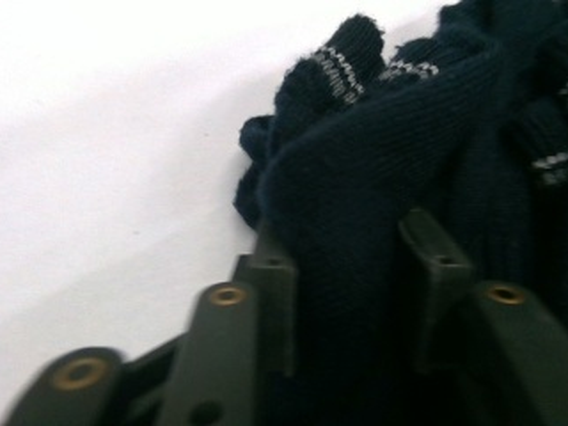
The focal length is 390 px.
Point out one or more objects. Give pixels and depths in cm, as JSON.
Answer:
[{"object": "striped cuffs", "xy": [331, 61], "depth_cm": 9.2}]

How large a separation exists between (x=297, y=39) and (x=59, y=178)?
0.098 meters

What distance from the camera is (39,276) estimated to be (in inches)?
4.02

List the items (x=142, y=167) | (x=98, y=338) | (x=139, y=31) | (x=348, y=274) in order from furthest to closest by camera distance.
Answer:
(x=139, y=31)
(x=142, y=167)
(x=98, y=338)
(x=348, y=274)

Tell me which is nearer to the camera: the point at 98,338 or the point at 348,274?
the point at 348,274

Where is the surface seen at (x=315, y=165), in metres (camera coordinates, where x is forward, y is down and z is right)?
(0.076, -0.009, 0.006)

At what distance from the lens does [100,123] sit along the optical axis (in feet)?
0.405

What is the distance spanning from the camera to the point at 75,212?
0.110 meters

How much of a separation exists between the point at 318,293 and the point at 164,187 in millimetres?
64

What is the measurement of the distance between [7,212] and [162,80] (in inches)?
2.43

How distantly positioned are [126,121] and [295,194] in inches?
2.98

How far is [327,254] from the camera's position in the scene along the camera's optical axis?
0.075 m

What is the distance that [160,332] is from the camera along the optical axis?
3.93 inches

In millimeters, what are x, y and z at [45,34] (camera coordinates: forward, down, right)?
(135, -61, -82)

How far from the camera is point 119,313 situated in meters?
0.101

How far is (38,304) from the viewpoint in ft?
0.325

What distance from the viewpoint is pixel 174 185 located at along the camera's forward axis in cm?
11.8

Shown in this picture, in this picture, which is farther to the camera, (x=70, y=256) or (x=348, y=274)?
(x=70, y=256)
